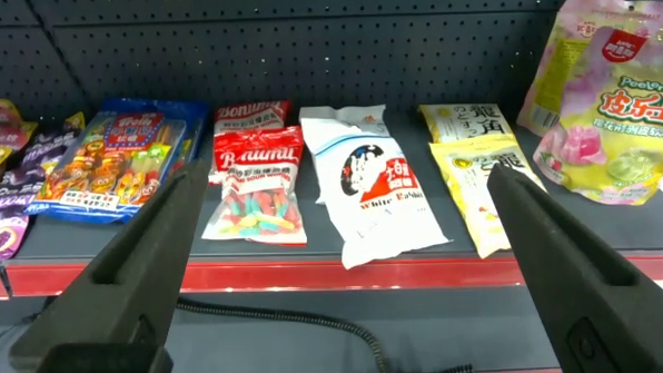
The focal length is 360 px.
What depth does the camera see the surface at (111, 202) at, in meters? 0.391 meters
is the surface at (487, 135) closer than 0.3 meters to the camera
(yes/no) no
